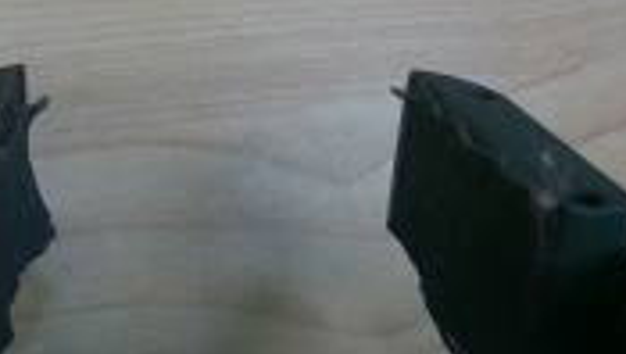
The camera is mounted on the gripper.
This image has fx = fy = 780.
[INFO] measured depth of the point at (624, 316): 0.080 m
[INFO] Euclidean distance the point at (187, 269) to the point at (262, 352): 0.016 m
[INFO] the point at (459, 198) z distance from camera: 0.091 m
[INFO] measured depth of the point at (187, 269): 0.119 m
